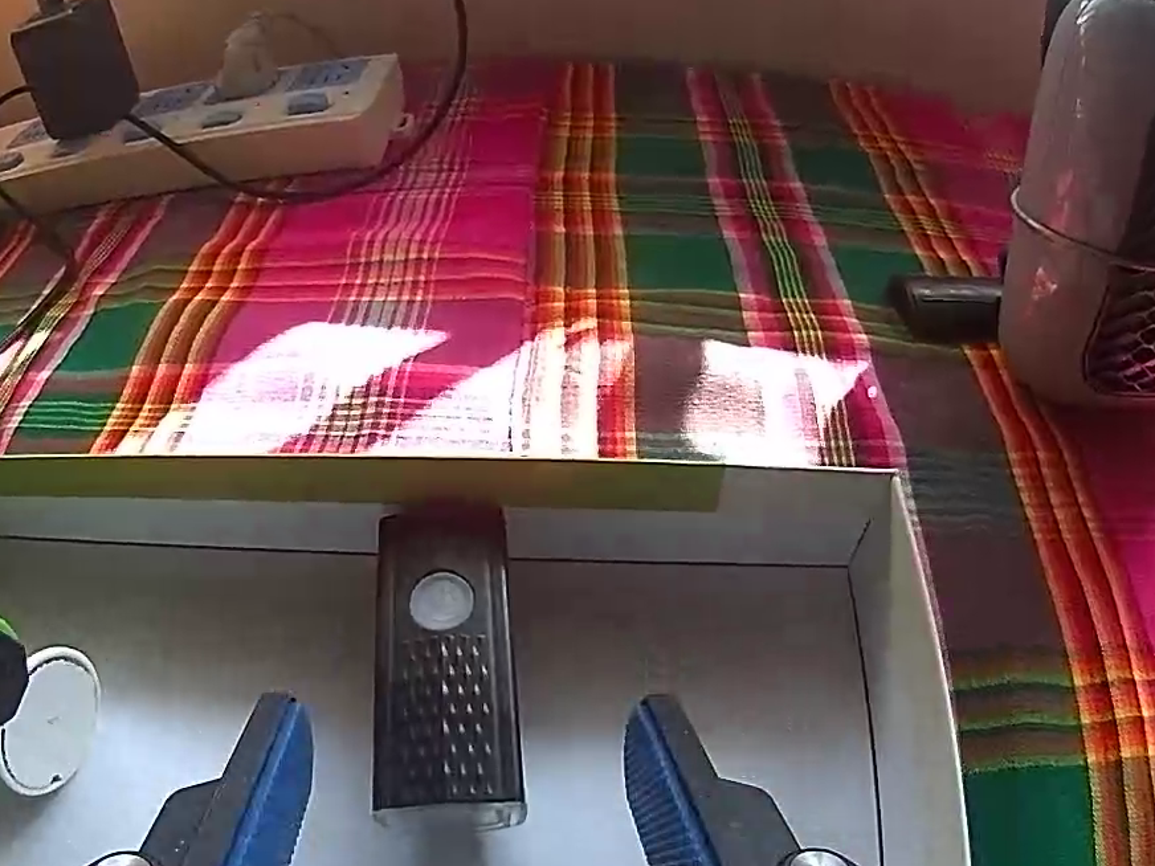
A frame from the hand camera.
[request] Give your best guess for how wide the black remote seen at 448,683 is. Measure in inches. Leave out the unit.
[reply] 1.0
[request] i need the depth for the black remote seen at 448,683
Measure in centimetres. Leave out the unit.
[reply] 14.9
